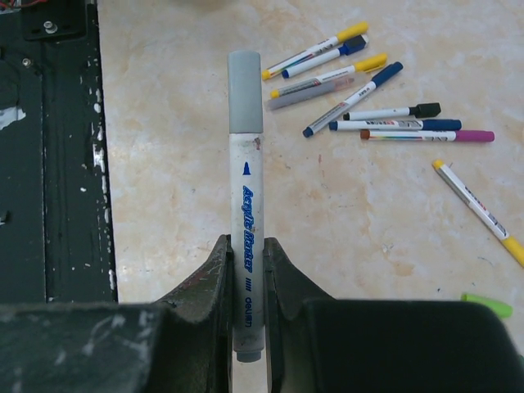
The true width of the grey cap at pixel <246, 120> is 1.2 centimetres.
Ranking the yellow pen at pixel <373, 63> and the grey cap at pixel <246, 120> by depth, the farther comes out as the yellow pen.
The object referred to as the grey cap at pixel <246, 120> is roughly 3.0 centimetres long.
